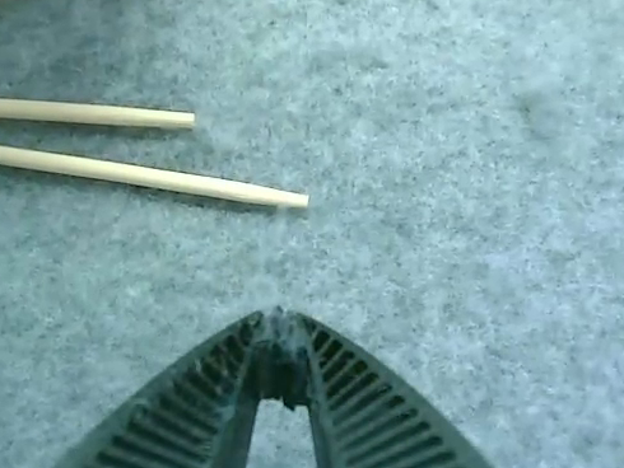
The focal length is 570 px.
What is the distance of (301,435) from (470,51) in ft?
0.451

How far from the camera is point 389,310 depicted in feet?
0.541

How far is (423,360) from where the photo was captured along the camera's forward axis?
16.1cm

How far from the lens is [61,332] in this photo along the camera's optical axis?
0.512 ft

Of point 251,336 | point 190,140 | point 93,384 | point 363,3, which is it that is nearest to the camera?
point 251,336

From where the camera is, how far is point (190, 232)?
168 mm

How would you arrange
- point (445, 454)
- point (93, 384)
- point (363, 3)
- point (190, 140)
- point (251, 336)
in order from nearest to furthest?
point (445, 454)
point (251, 336)
point (93, 384)
point (190, 140)
point (363, 3)

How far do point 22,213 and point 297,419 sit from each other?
3.81 inches

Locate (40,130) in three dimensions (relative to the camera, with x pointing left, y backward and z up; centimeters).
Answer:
(8.2, -17.5, 3.1)

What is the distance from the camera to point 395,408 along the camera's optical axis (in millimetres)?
97

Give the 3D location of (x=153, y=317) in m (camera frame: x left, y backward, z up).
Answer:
(0.043, -0.159, -0.023)

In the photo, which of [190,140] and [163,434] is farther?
[190,140]

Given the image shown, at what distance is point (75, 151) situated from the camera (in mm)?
173

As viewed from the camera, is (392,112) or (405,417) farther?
(392,112)

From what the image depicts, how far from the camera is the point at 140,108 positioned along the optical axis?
179 millimetres

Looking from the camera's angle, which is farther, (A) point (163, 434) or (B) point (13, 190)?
(B) point (13, 190)

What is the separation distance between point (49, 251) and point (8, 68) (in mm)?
63

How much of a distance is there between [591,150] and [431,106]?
0.179 ft

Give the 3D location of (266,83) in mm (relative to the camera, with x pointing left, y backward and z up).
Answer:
(15, -186, 49)

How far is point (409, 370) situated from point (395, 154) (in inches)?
2.62

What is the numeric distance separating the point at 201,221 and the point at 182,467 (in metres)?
0.093

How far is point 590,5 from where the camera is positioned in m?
0.208

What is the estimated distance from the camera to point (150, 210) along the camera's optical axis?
0.554 ft
